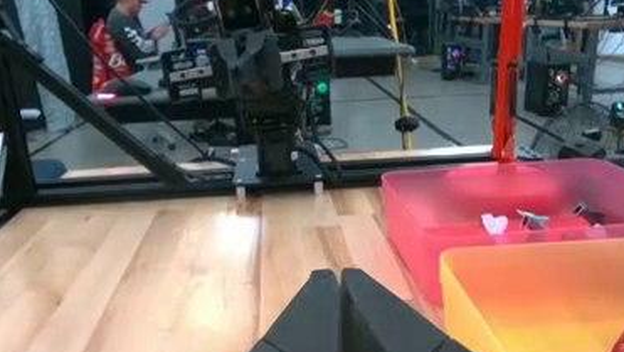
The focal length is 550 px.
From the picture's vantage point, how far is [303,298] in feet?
0.28

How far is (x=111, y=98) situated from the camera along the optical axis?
1.22 m

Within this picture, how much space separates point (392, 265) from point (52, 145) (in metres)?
3.23

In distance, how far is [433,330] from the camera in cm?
7.7

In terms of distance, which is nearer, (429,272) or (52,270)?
(429,272)

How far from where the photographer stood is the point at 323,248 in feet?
1.91

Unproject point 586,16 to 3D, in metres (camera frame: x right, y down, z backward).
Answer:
(1.979, -1.154, -4.059)

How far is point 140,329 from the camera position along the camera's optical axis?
1.447 feet

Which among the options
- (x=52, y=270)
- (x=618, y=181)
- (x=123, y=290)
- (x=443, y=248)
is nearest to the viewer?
(x=443, y=248)

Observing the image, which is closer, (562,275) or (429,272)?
(562,275)

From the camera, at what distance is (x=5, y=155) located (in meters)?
0.71

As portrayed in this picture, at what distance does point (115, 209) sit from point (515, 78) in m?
0.53

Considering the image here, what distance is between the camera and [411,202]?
0.63 meters

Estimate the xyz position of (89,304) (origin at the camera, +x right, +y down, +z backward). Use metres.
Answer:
(-0.203, 0.116, -0.482)

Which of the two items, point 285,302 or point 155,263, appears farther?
point 155,263

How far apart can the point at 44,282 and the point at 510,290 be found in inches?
17.00

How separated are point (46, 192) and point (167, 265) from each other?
0.30m

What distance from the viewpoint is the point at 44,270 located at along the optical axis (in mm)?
549

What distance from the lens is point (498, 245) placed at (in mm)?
418

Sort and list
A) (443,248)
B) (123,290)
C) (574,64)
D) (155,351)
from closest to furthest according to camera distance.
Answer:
(155,351), (443,248), (123,290), (574,64)

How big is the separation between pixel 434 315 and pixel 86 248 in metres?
0.39

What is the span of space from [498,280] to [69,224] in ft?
1.69

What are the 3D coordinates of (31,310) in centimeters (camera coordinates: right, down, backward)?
(-25.3, 12.1, -47.2)
